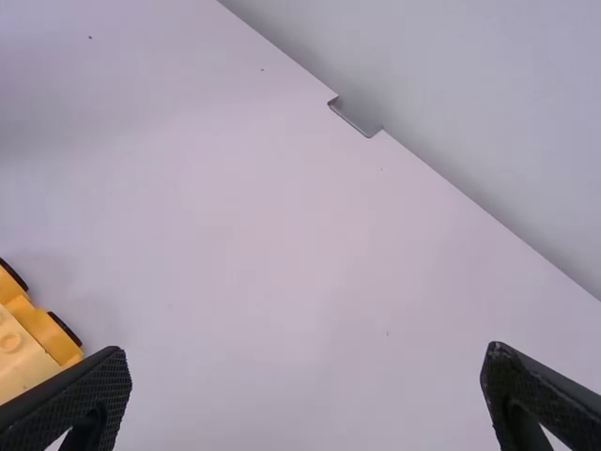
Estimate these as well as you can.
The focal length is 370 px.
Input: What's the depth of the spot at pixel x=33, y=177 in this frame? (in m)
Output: 0.265 meters.
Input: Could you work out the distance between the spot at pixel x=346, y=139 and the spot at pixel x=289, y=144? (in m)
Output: 0.069 meters.
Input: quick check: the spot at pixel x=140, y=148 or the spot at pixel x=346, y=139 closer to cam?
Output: The spot at pixel x=140, y=148.
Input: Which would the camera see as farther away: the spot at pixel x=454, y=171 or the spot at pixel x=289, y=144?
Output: The spot at pixel x=454, y=171.
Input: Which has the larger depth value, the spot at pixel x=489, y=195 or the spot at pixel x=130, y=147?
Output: The spot at pixel x=489, y=195.
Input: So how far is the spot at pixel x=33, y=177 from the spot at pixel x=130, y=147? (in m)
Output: 0.073 meters.
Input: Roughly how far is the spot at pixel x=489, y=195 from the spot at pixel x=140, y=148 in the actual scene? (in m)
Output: 0.367 meters.
